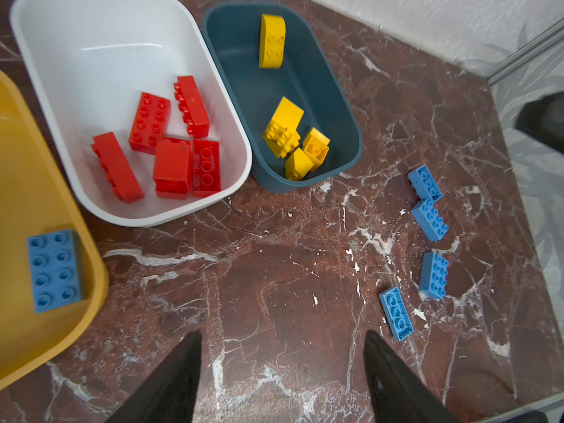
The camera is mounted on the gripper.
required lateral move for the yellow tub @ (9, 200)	left
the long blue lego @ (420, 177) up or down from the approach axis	down
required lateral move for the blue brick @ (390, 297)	right
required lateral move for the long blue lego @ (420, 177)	right
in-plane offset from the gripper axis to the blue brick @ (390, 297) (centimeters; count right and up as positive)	(16.4, -17.7)
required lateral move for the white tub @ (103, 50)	left
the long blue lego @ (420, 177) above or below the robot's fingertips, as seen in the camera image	above
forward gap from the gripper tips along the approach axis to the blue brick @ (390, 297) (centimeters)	19.7
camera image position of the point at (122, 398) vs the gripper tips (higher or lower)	lower
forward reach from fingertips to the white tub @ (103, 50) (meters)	0.284
